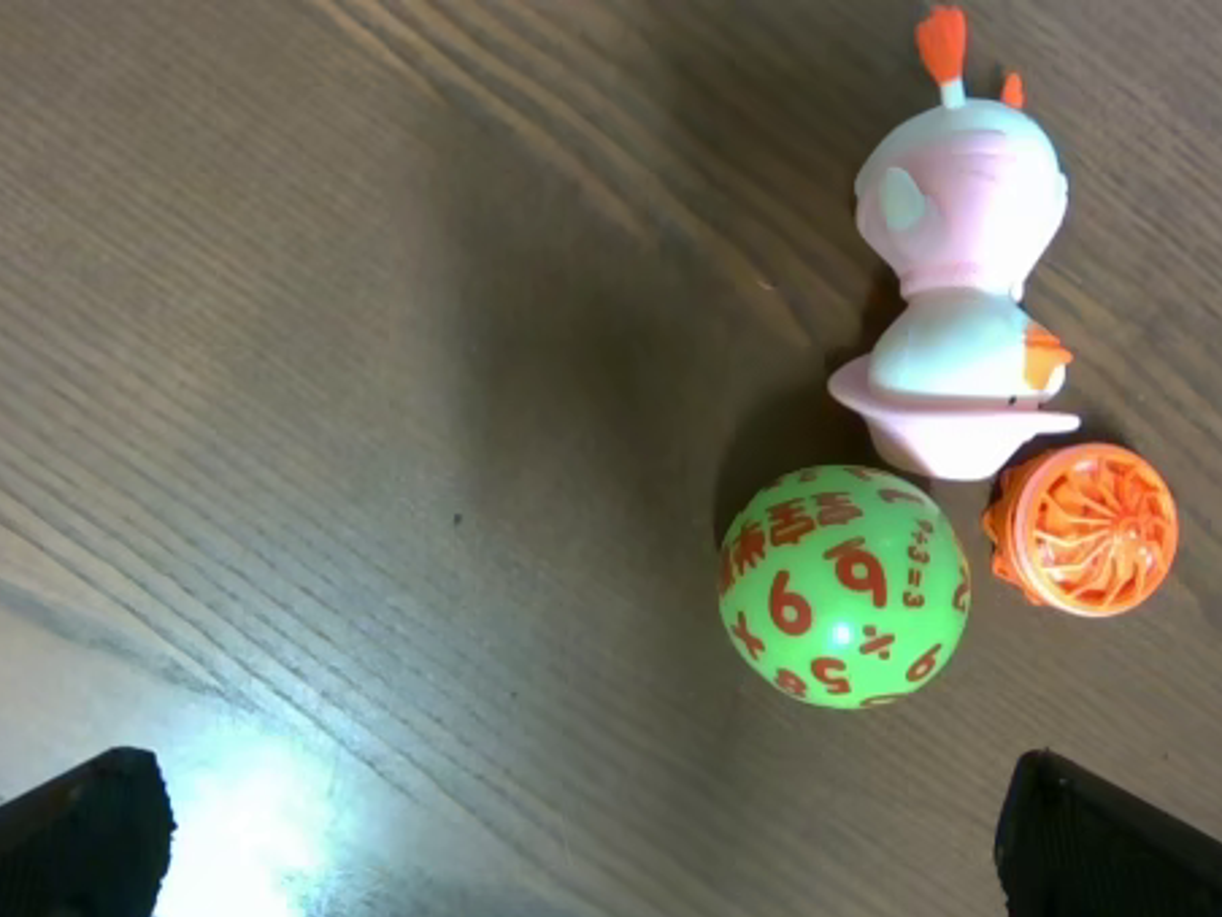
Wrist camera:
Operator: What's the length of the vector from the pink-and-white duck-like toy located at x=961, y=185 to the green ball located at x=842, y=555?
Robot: 10.8 cm
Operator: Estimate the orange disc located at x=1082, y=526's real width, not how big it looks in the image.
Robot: 5.4 cm
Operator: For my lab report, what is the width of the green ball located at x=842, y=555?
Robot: 6.1 cm
